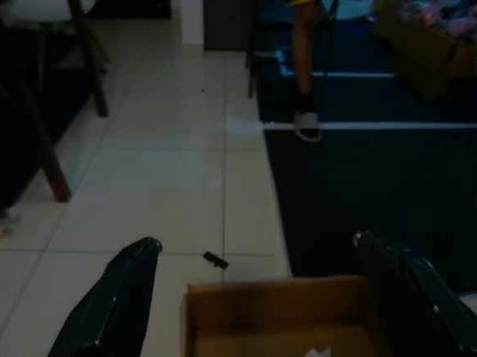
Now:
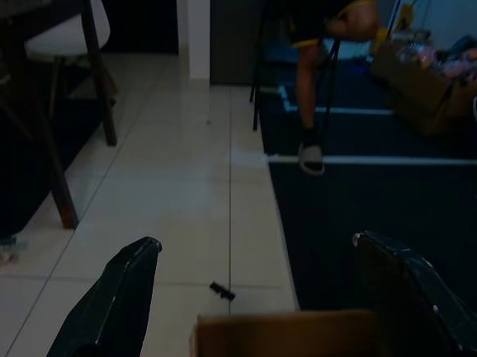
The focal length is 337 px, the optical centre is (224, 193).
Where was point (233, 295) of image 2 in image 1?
[226, 264]
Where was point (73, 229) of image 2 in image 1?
[66, 202]
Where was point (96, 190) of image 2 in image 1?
[89, 162]
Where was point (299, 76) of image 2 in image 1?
[294, 38]
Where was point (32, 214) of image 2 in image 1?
[25, 188]
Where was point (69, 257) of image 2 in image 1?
[63, 230]
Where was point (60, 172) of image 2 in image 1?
[49, 148]
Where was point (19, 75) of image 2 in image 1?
out of view
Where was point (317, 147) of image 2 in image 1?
[313, 114]
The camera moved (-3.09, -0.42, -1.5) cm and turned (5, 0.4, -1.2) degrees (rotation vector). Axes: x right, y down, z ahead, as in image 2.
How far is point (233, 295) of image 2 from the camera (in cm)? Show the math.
Match in image 1: (226, 264)
Lens distortion: small
Corrected for the turn = (226, 264) rotated by (-5, -0.4, 1.2) degrees = (222, 295)
Shift in x = 222 - 233 = -11 px
Pixels from centre = 222 - 224 = -2 px
Depth = (focal length * move right - pixels from centre * move ahead) / shift = (337 * (-3.09) - (-2) * (-1.5)) / (-11) = (-1041.33 - 3) / (-11) = -1044.33 / (-11) = 94.9 cm
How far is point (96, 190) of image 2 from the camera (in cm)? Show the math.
Match in image 1: (89, 162)
Lens distortion: small
Corrected for the turn = (89, 162) rotated by (-5, -0.4, 1.2) degrees = (87, 189)
Shift in x = 87 - 96 = -9 px, too small to triangulate
Depth by eye: about 129.3 cm
